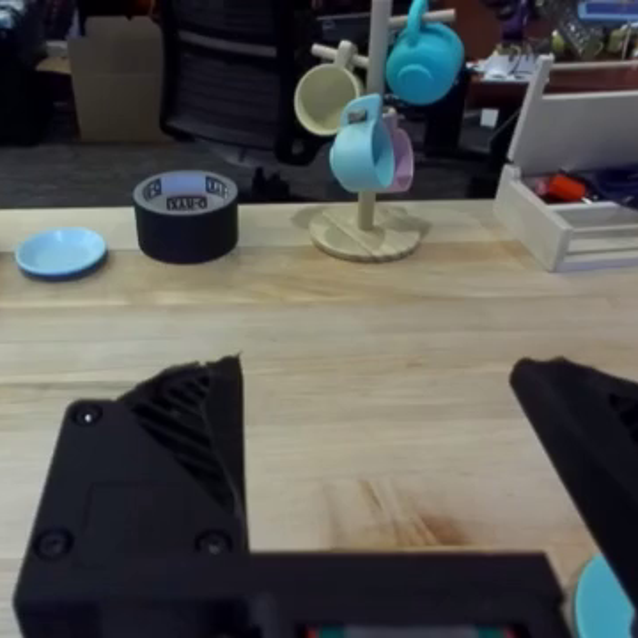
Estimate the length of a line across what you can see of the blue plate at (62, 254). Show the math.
Actual span ≈ 7.9 cm
Edge pixels: (16, 252), (105, 252)
Apparent span = 105 - 16 = 89 px
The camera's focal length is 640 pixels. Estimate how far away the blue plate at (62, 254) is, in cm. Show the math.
Depth = focal length · actual span / apparent span = 640 · 7.9 / 89 = 56.8 cm
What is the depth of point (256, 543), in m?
0.341
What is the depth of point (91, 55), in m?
2.751
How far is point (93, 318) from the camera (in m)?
0.508
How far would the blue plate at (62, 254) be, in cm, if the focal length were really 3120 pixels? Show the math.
Depth = focal length · actual span / apparent span = 3120 · 7.9 / 89 = 276.9 cm
